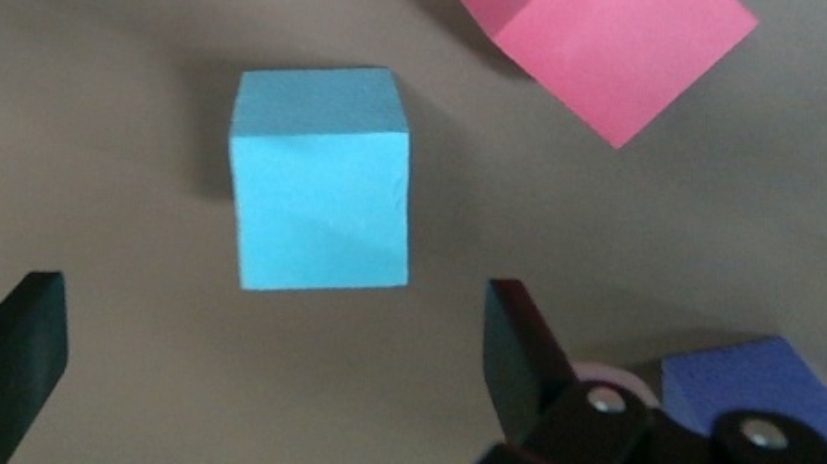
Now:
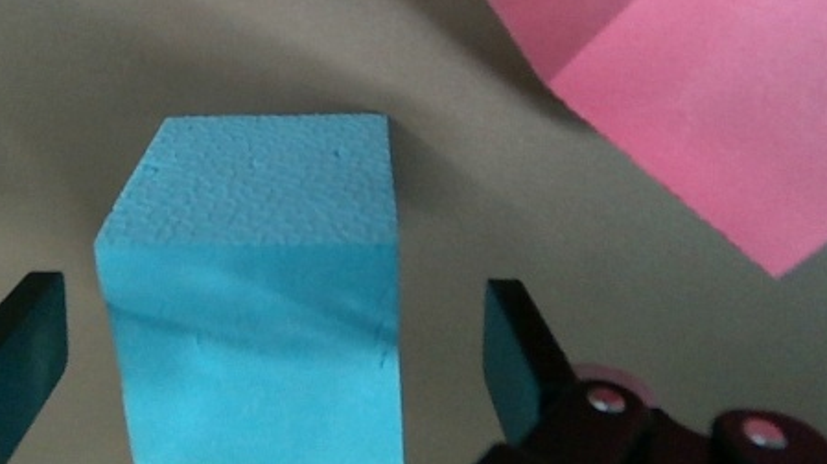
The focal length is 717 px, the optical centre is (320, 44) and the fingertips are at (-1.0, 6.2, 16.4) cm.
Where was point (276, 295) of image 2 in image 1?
[332, 166]
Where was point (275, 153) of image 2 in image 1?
[324, 90]
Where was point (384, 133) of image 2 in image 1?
[390, 78]
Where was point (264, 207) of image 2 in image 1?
[325, 118]
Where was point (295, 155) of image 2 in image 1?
[336, 91]
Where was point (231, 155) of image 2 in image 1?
[296, 91]
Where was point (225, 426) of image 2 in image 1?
[298, 252]
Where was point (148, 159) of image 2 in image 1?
[242, 94]
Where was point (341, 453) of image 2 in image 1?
[369, 266]
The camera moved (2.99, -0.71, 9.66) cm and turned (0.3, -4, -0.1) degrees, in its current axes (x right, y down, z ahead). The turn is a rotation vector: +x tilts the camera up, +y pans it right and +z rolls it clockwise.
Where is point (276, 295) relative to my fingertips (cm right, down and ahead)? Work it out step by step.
Match in image 1: (332, 166)
Lens distortion: small
Without the rotation = (332, 166) rotated by (-0.3, 4, 0.1) degrees = (382, 170)
Parallax in y = 170 − 295 = -125 px
Pixels from centre = 170 − 44 = 126 px
Depth = (focal length × move down − pixels from centre × move ahead) ÷ parallax = (717 × (-0.71) − 126 × 9.66) ÷ (-125) = (-509.07 − 1217.16) ÷ (-125) = -1726.23 ÷ (-125) = 13.8 cm
Right of the camera = (x − centre x) × depth ÷ focal length = (276 − 320) × 13.8 ÷ 717 = -0.8 cm
Down from the camera = (y − centre y) × depth ÷ focal length = (295 − 44) × 13.8 ÷ 717 = 4.8 cm
Offset = (right, down, depth) − fingertips = (-0.8, 4.8, 13.8) − (-1.0, 6.2, 16.4) = (0.2, -1.4, -2.6) cm
Is that point where the fingertips would close? maybe
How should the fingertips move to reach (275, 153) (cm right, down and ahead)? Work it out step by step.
Match in image 1: (324, 90)
Lens distortion: small
Without the rotation = (324, 90) rotated by (-0.3, 4, 0.1) degrees = (374, 94)
Parallax in x = 374 − 275 = 99 px
Pixels from centre = 374 − 320 = 54 px
Depth = (focal length × move right − pixels from centre × move ahead) ÷ parallax = (717 × 2.99 − 54 × 9.66) ÷ 99 = (2143.83 − 521.64) ÷ 99 = 1622.19 ÷ 99 = 16.4 cm
Right of the camera = (x − centre x) × depth ÷ focal length = (275 − 320) × 16.4 ÷ 717 = -1.0 cm
Down from the camera = (y − centre y) × depth ÷ focal length = (153 − 44) × 16.4 ÷ 717 = 2.5 cm
Offset = (right, down, depth) − fingertips = (-1.0, 2.5, 16.4) − (-1.0, 6.2, 16.4) = (0.0, -3.7, 0.0) cm
Is that point where the fingertips would close? no
